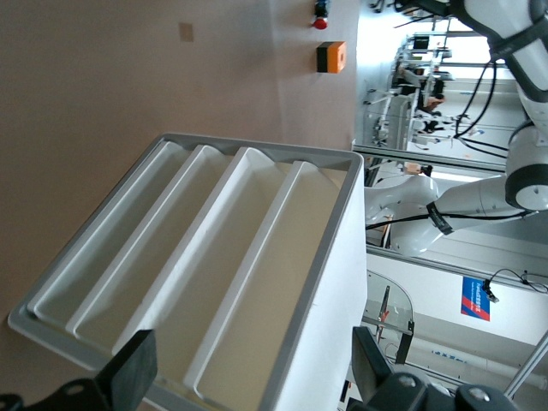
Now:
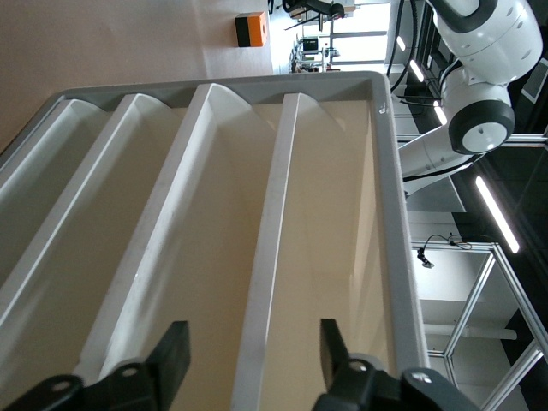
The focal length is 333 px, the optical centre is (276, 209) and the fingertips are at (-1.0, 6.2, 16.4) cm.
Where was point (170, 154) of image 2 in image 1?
[211, 194]
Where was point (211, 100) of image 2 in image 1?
[249, 156]
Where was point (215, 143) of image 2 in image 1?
[249, 182]
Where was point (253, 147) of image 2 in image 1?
[274, 187]
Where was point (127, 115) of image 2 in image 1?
[197, 158]
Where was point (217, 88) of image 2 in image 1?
[252, 150]
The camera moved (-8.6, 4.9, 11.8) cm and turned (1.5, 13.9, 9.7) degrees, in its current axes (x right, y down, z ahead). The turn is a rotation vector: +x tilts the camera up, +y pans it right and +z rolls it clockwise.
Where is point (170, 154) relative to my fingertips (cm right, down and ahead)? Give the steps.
Match in image 1: (211, 194)
Lens distortion: small
Without the rotation = (211, 194) rotated by (-1.5, -13.9, -9.7) degrees = (121, 221)
Disparity in y = 221 − 154 = 67 px
Pixels from centre = 221 − 209 = 12 px
Depth = (focal length × move down − pixels from centre × move ahead) / disparity = (333 × 4.9 − 12 × 11.8) / 67 = (1631.7 − 141.6) / 67 = 1490.1 / 67 = 22.2 cm
Right of the camera = (x − centre x) × depth / focal length = (170 − 276) × 22.2 / 333 = -7.1 cm
Down from the camera = (y − centre y) × depth / focal length = (154 − 209) × 22.2 / 333 = -3.7 cm
From the fingertips = (right, down, depth) − fingertips = (-7.1, -3.7, 22.2) − (-1.0, 6.2, 16.4) = (-6.1, -9.9, 5.8) cm
If I closed now, would that point be between the fingertips? no
